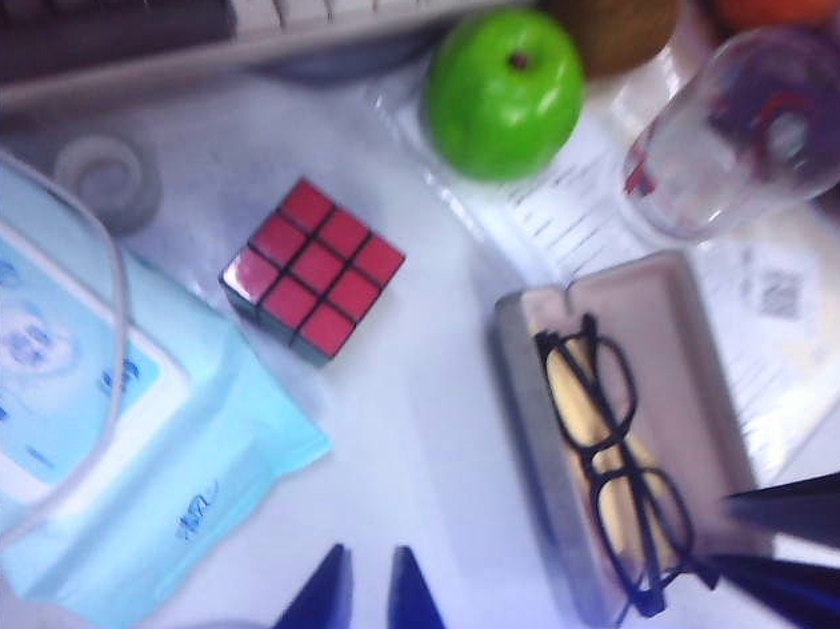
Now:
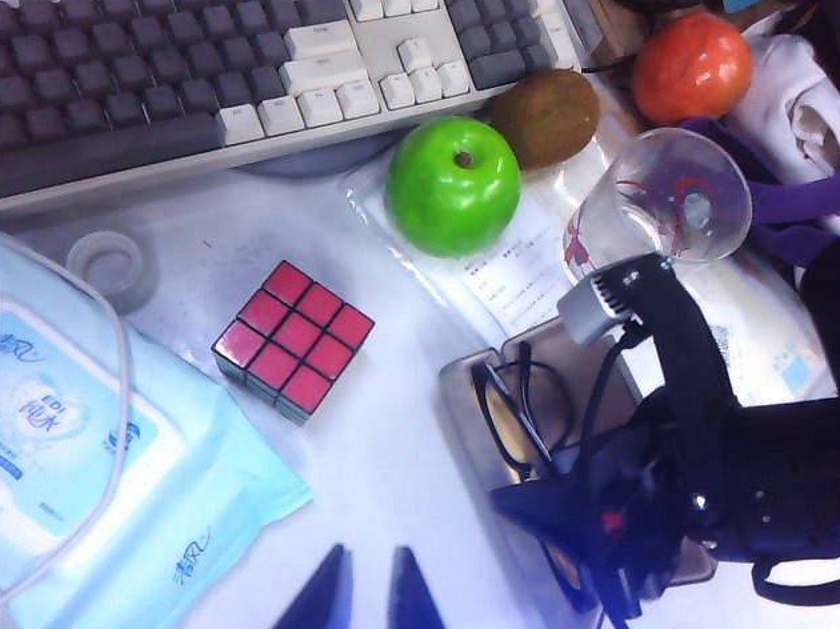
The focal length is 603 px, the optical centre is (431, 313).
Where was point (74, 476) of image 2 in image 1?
[64, 418]
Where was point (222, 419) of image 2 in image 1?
[231, 360]
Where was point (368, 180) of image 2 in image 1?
[401, 87]
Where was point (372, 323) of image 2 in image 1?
[402, 257]
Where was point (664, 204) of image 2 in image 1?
[748, 127]
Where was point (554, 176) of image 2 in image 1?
[618, 91]
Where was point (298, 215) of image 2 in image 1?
[319, 127]
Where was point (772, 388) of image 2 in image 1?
out of view
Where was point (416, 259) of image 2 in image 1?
[453, 183]
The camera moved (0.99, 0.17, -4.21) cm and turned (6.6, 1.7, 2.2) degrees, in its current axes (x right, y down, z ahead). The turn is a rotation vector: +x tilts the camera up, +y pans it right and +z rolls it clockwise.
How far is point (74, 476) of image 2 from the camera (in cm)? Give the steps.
In image 1: (64, 418)
Lens distortion: small
Without the rotation = (64, 418) rotated by (-6.6, -1.7, -2.2) degrees = (34, 509)
Parallax in x = 34 - 74 = -40 px
Pixels from centre = 34 - 431 = -397 px
Depth = (focal length · move right - pixels from centre · move ahead) / parallax = (603 · 0.99 - (-397) · (-4.21)) / (-40) = (596.97 - 1671.37) / (-40) = -1074.4 / (-40) = 26.9 cm
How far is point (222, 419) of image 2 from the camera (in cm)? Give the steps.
In image 1: (231, 360)
Lens distortion: small
Without the rotation = (231, 360) rotated by (-6.6, -1.7, -2.2) degrees = (211, 440)
Parallax in y = 440 - 419 = 21 px
Pixels from centre = 440 - 313 = 127 px
Depth = (focal length · move down - pixels from centre · move ahead) / parallax = (603 · 0.17 - 127 · (-4.21)) / 21 = (102.51 - (-534.67)) / 21 = 637.18 / 21 = 30.3 cm
